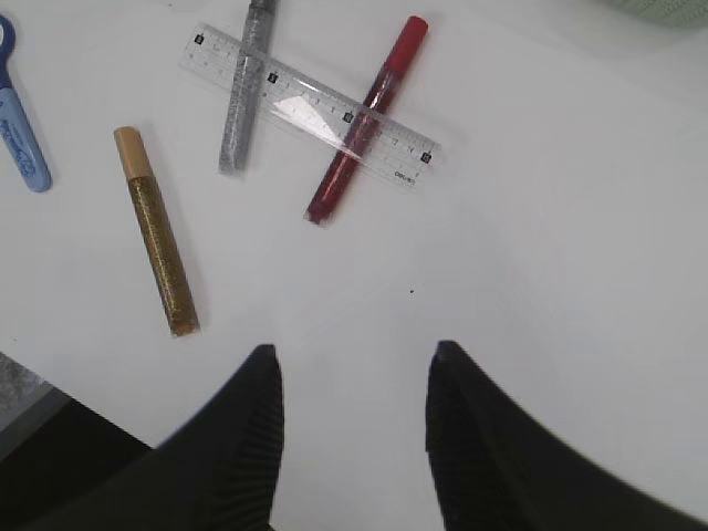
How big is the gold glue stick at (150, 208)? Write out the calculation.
Real span: about 13.0 cm
Edge pixels: (126, 127), (187, 334)
Apparent span = sqrt((187 - 126)^2 + (334 - 127)^2) = 216 px
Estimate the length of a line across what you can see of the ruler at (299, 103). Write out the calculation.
Real span: about 15.9 cm
Edge pixels: (187, 46), (428, 170)
Apparent span = sqrt((428 - 187)^2 + (170 - 46)^2) = 271 px
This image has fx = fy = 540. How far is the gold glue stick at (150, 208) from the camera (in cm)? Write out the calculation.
Distance = focal length * real span / apparent span = 540 * 13.0 / 216 = 32.5 cm
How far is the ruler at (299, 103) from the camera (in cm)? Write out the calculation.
Distance = focal length * real span / apparent span = 540 * 15.9 / 271 = 31.7 cm
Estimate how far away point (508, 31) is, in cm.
31.1
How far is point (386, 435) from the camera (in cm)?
31.5
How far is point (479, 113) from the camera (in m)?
0.312
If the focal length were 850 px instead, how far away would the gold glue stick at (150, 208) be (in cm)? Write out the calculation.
Distance = focal length * real span / apparent span = 850 * 13.0 / 216 = 51.2 cm
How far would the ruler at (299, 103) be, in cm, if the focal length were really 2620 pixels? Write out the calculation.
Distance = focal length * real span / apparent span = 2620 * 15.9 / 271 = 153.7 cm
